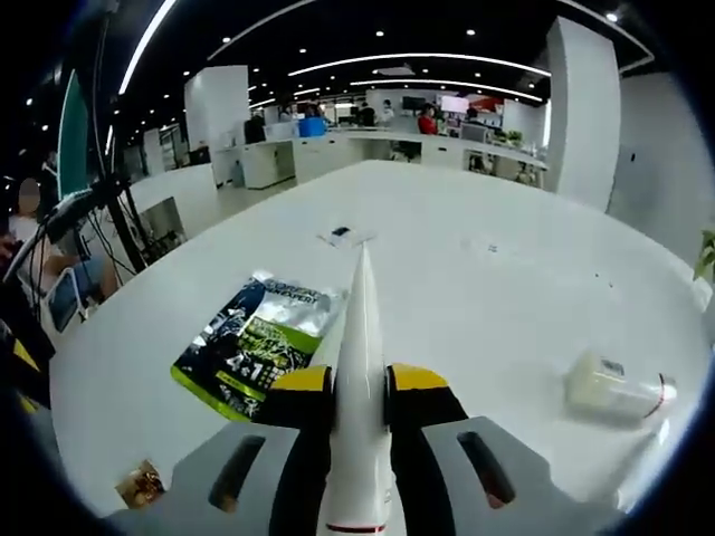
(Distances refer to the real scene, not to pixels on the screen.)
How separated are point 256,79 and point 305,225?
19.696ft

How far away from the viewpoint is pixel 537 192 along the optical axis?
0.581 meters

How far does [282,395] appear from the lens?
0.074 metres

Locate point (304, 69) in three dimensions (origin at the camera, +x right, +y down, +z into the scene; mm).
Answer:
(-1304, -4612, 4103)

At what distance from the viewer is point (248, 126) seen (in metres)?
2.848

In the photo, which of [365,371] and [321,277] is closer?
[365,371]

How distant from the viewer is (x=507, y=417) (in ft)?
0.377

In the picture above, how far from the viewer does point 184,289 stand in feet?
0.798

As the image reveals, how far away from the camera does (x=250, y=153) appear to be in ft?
9.853

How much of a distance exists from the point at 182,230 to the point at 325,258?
1797mm

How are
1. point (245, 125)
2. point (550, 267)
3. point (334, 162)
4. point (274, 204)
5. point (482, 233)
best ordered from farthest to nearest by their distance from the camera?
point (245, 125), point (334, 162), point (274, 204), point (482, 233), point (550, 267)

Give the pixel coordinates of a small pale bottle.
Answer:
[617, 390]

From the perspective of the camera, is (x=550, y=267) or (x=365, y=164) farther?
(x=365, y=164)

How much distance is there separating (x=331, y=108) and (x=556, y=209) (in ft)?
18.458

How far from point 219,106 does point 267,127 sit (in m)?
1.667

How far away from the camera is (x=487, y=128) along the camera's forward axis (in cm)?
276.8

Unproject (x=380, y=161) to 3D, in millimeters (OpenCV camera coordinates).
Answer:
(81, -391, 844)

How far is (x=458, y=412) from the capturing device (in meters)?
0.063
